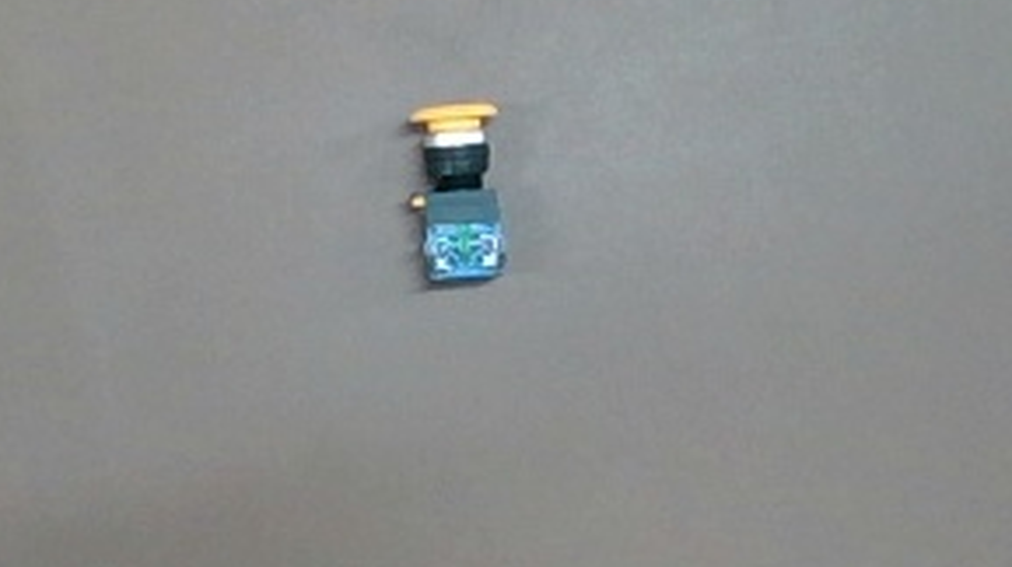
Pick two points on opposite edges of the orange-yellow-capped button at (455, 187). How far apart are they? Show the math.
Real size ≈ 7.6 cm
Opposite edges: (449, 107), (464, 282)
Size in pixels = √((464 - 449)² + (282 - 107)²) = 176 px
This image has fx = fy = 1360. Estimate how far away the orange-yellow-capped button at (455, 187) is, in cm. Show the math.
Depth = focal length · real size / size in pixels = 1360 · 7.6 / 176 = 58.7 cm
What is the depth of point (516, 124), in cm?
62.1
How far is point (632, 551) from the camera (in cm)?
64.0
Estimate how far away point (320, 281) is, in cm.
62.6
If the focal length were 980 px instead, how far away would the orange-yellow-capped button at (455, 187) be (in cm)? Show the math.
Depth = focal length · real size / size in pixels = 980 · 7.6 / 176 = 42.3 cm
